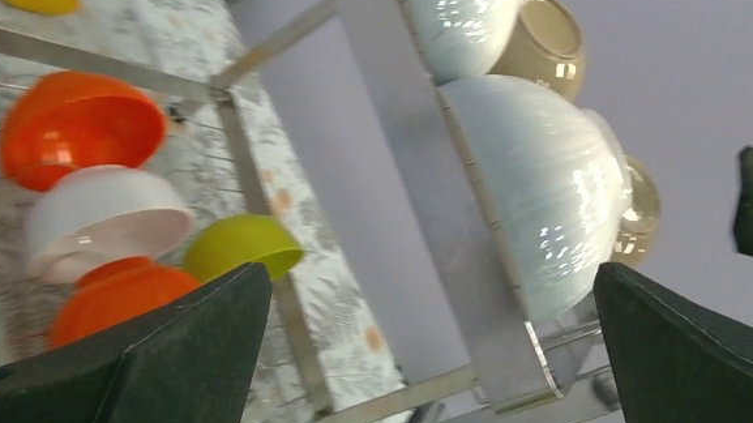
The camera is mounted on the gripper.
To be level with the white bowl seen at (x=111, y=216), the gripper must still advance 5.6 in.
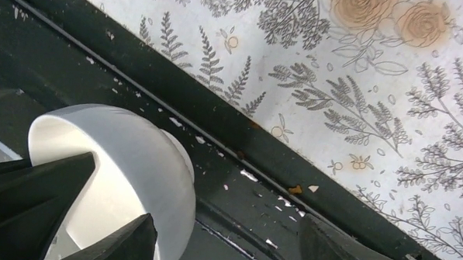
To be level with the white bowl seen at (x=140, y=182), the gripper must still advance 0.9 in.
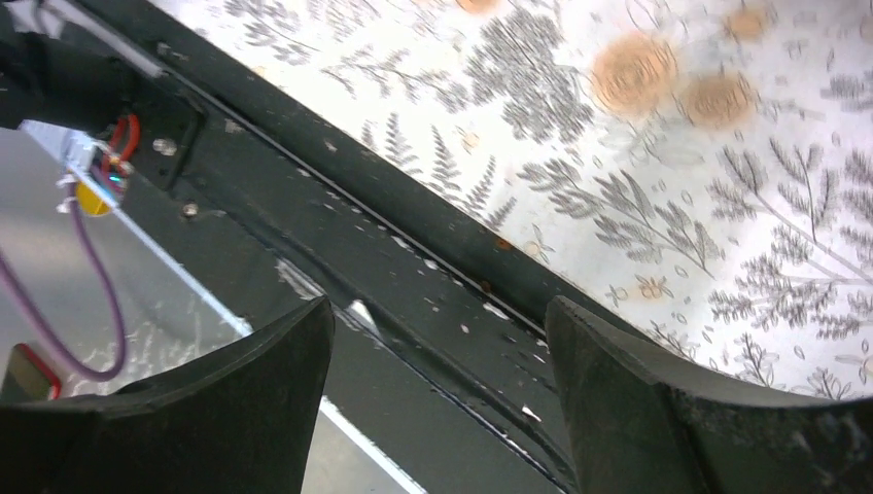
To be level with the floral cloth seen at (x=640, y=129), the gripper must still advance 4.5 in.
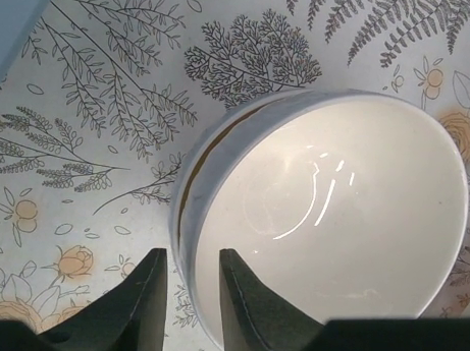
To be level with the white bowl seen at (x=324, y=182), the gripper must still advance 2.6 in.
